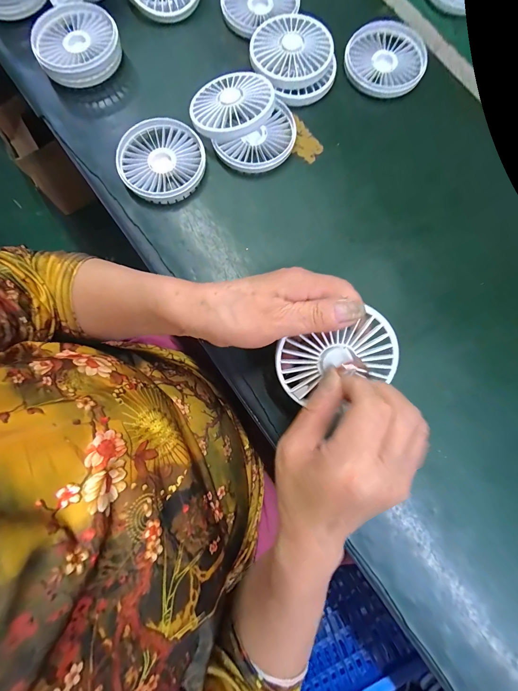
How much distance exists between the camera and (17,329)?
8.45 inches

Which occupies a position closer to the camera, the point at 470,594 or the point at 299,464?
the point at 299,464

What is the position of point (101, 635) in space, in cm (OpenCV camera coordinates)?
(-8.3, 15.4, 15.4)

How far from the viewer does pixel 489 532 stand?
0.814ft

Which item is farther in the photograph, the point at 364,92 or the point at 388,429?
the point at 364,92

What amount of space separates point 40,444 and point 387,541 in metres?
0.27

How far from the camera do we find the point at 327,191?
0.31m

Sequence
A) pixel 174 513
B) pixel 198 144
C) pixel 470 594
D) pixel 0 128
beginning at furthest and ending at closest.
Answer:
1. pixel 0 128
2. pixel 198 144
3. pixel 470 594
4. pixel 174 513

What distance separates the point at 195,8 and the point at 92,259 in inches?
13.36

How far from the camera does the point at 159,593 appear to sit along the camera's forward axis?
18.1 cm

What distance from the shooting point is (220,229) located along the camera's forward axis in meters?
0.30

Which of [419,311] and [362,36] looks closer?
[419,311]

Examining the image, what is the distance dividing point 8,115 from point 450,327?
4.228ft

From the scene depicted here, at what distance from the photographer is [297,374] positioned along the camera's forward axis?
0.736 feet

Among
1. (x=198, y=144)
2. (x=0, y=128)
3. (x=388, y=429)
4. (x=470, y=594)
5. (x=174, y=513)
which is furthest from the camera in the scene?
(x=0, y=128)

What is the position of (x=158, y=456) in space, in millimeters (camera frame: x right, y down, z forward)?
(-77, 84, 221)

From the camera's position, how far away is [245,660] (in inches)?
9.06

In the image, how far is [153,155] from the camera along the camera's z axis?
30.4cm

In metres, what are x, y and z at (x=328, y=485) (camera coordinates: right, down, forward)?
(0.038, 0.076, 0.159)

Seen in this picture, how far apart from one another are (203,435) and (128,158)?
0.30 m

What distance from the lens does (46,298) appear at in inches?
9.66

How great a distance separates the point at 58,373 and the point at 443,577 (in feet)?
1.13

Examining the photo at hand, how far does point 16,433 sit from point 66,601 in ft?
0.28
